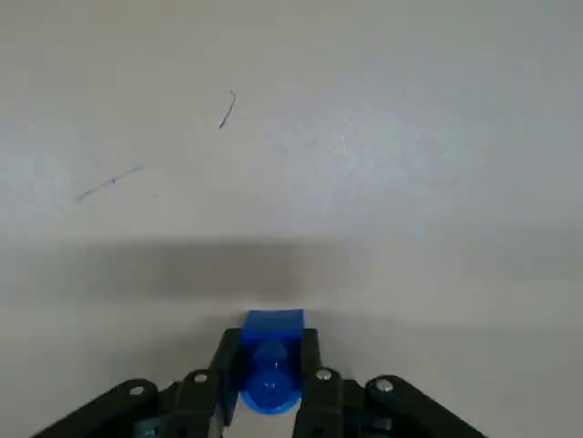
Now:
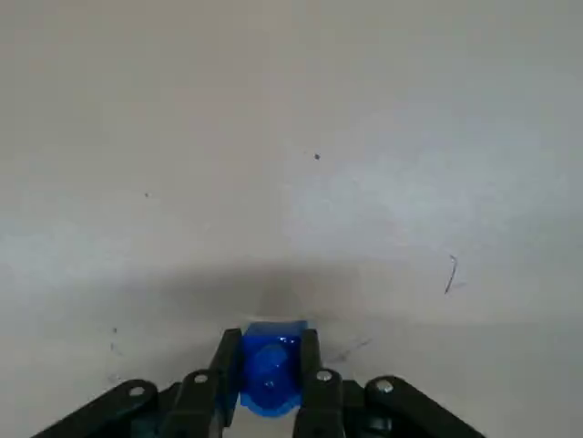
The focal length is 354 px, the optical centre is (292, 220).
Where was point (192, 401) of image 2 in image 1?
on the gripper
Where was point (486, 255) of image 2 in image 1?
[262, 93]
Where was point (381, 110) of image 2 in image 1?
out of view
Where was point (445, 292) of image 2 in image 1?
[217, 125]
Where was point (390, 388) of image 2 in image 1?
on the gripper
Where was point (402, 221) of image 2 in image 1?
[184, 48]
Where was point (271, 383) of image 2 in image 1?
moved
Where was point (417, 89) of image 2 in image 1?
out of view
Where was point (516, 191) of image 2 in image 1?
[300, 32]
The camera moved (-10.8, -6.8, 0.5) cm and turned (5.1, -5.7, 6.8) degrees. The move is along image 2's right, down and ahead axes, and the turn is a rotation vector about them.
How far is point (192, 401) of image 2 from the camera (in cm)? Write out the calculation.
In image 1: it moves with the camera, so can't triangulate
Estimated depth ≈ 9.6 cm
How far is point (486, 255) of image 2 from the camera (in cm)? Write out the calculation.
In image 1: (262, 93)
Lens distortion: small
Without the rotation = (262, 93) rotated by (-5.1, 5.7, -6.8) degrees = (285, 130)
Parallax in x = 285 - 486 = -201 px
Pixels from centre = 285 - 292 = -7 px
Depth = (focal length × move right - pixels from centre × move ahead) / parallax = (354 × (-10.8) - (-7) × 0.5) / (-201) = (-3823.2 - (-3.5)) / (-201) = -3819.7 / (-201) = 19.0 cm
